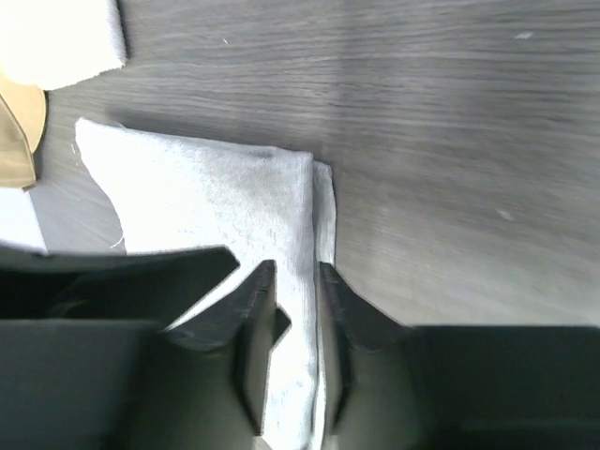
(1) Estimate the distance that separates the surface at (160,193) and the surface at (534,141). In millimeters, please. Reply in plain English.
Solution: The actual distance between the surface at (160,193) and the surface at (534,141) is close to 251 mm.
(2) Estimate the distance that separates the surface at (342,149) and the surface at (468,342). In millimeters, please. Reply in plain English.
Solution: The actual distance between the surface at (342,149) and the surface at (468,342) is close to 158 mm.
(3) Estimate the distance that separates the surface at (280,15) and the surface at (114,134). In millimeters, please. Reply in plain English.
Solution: The actual distance between the surface at (280,15) and the surface at (114,134) is close to 165 mm.
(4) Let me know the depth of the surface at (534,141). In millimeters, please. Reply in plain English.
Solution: The scene depth at the surface at (534,141) is 131 mm.
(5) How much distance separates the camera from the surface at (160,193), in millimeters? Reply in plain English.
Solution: The distance between the lens and the surface at (160,193) is 289 mm.
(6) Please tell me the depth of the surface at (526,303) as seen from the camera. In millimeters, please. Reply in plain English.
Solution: From the lens, the surface at (526,303) is about 150 mm away.
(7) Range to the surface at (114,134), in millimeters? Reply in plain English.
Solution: From where the picture was taken, the surface at (114,134) is about 276 mm away.
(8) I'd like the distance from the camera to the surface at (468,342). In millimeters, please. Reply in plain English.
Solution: Relative to the camera, the surface at (468,342) sits at a depth of 34 mm.
